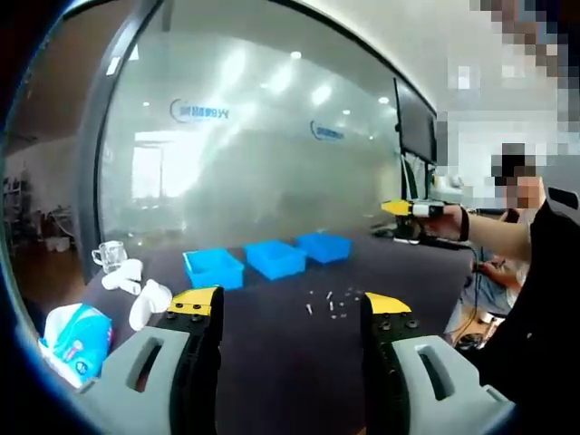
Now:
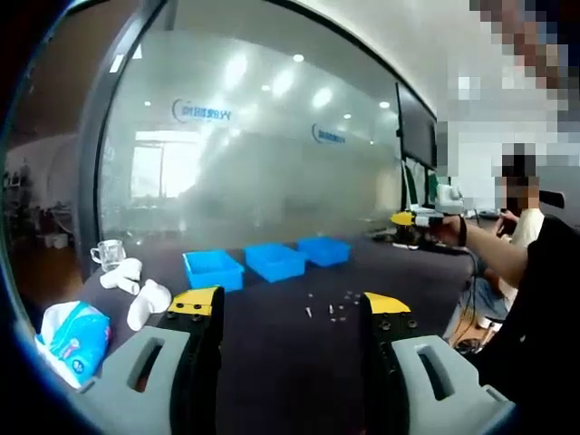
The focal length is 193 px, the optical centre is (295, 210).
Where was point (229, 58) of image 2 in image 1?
[227, 57]
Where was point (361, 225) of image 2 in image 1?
[361, 221]
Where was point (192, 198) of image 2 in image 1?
[192, 198]
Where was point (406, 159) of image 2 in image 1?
[405, 154]
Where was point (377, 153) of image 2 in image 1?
[376, 148]
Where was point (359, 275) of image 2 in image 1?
[360, 272]
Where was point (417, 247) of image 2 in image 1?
[418, 242]
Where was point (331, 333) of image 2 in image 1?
[331, 330]
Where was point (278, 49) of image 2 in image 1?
[275, 47]
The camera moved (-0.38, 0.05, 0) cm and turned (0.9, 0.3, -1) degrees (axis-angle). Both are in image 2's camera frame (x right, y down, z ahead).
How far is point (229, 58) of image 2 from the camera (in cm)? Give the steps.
Same point in image 1: (227, 57)
Lens distortion: too large to triangulate
Depth ≈ 61.0 cm
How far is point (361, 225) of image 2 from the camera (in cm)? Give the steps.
Same point in image 1: (361, 221)
Lens distortion: small
With the camera's turn undone = (361, 221) rotated by (-0.9, -0.3, 1) degrees = (360, 225)
Disparity in x = 360 − 361 = -1 px, too small to triangulate
Depth ≈ 114.8 cm
